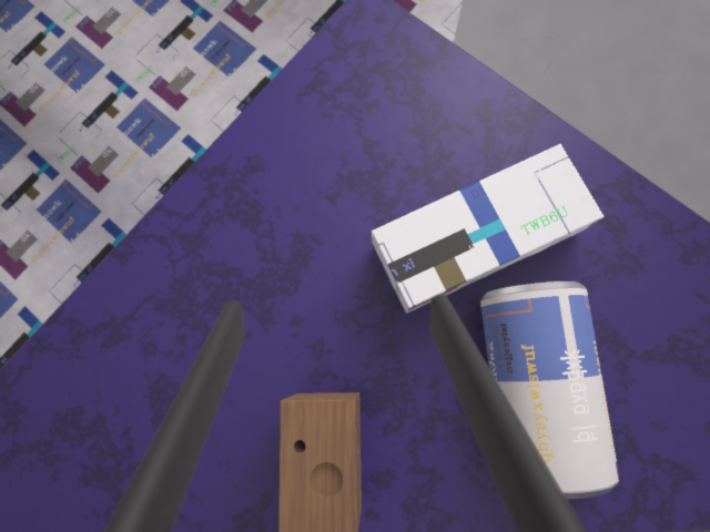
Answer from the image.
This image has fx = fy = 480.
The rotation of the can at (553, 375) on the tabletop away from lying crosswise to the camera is 85°.
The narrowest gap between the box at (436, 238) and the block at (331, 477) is 66 millimeters.
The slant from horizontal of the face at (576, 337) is 22°.
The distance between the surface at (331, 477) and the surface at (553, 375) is 142 millimeters.
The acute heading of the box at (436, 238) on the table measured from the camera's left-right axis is 25°.
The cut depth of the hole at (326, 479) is 3 millimeters.
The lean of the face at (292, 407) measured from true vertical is 88°.
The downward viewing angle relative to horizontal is 79°.
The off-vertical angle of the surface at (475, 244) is 90°.
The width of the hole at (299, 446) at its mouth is 7 millimeters.
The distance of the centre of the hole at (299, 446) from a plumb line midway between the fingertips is 73 millimeters.
